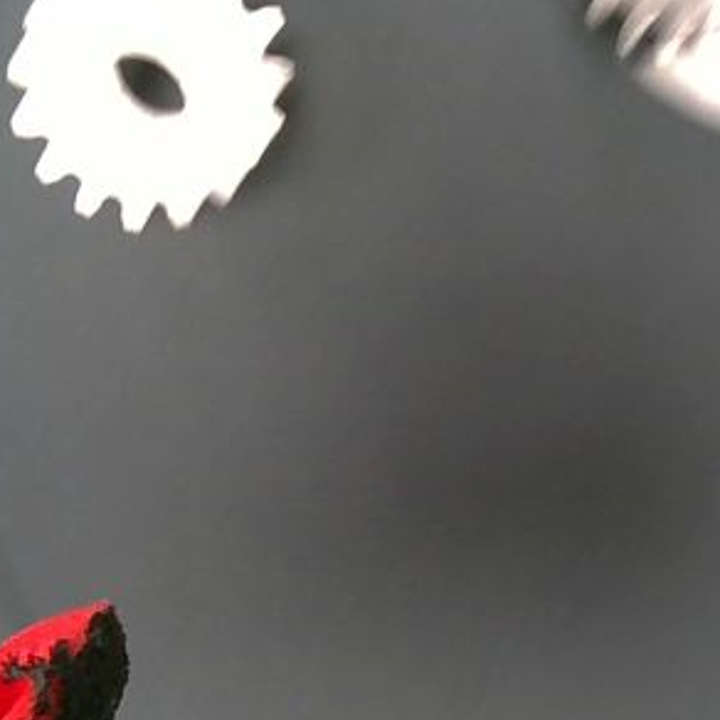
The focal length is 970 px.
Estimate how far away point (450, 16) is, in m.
0.21
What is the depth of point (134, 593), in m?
0.25
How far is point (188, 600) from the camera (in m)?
0.26
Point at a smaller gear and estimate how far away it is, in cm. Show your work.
Position in the image: (141, 67)
Edge pixels: (35, 2), (262, 154)
Size in the image = √((262 - 35)² + (154 - 2)²) = 273 px
Physical size ≈ 5.0 cm
Depth = focal length × physical size / size in the image = 970 × 5.0 / 273 = 17.8 cm
